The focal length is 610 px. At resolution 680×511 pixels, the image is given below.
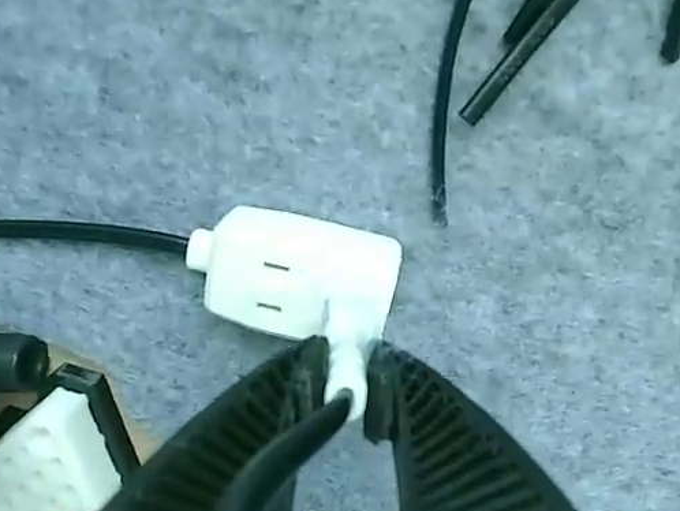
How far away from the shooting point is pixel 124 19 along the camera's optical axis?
0.530ft

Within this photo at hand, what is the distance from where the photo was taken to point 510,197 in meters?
0.165

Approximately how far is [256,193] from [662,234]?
11.3 centimetres

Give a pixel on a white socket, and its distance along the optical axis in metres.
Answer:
[296,272], 0.163 metres

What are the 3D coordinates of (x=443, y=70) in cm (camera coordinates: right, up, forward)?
(2.6, 4.7, 15.4)

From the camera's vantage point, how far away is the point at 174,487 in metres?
0.087

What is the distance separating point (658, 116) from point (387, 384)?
0.100 m

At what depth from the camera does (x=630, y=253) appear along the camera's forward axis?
16.5 cm

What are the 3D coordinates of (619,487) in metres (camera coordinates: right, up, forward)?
(0.089, -0.074, 0.193)

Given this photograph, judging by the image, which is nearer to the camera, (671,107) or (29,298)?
(671,107)

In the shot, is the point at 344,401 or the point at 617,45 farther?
the point at 617,45

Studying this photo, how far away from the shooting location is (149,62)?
165mm

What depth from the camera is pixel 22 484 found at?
19.9 cm

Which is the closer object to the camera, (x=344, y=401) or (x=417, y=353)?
(x=344, y=401)

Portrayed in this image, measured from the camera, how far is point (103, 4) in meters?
0.161

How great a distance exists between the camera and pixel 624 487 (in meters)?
0.193

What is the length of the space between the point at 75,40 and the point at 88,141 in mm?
26

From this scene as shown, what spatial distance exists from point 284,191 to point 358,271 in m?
0.032
